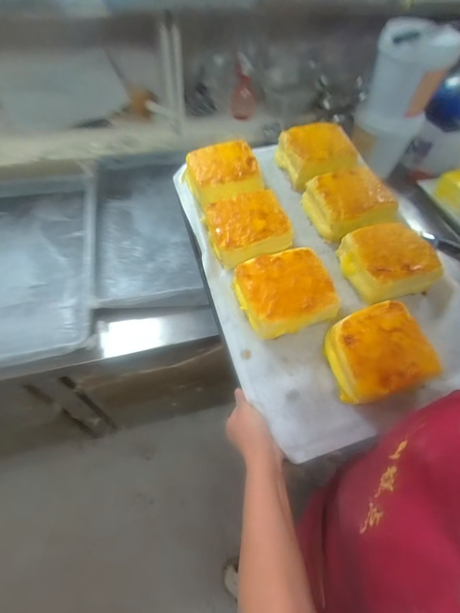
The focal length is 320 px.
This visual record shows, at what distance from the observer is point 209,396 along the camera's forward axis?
1.083 meters

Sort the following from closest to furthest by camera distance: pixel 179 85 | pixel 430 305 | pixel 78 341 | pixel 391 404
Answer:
pixel 391 404, pixel 430 305, pixel 78 341, pixel 179 85

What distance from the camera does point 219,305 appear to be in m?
0.496

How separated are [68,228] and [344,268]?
0.710 m

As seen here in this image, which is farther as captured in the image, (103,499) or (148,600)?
(103,499)

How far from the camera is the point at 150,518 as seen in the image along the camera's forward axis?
108.3 centimetres

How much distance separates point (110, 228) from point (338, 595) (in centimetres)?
85.8

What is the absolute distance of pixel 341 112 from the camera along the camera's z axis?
1.014 m

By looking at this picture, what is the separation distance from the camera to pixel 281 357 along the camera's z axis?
0.464m

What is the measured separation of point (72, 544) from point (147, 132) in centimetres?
135.4

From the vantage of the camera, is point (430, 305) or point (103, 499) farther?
point (103, 499)

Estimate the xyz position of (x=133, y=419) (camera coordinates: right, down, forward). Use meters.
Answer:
(-0.328, 0.381, 1.085)

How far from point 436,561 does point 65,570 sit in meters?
1.244

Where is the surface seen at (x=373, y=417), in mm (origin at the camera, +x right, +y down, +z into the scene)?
(193, 150, 431)

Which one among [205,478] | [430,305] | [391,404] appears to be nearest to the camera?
[391,404]

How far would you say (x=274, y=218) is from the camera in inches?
20.34

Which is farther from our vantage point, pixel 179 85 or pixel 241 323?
pixel 179 85

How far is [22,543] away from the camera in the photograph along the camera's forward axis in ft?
3.419

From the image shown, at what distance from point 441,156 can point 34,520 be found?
1.713m

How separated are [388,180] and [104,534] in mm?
1440

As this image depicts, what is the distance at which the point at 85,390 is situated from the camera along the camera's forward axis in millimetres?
816

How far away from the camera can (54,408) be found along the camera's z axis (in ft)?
2.785

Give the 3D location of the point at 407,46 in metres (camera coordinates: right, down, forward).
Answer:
(0.375, -0.549, 0.677)
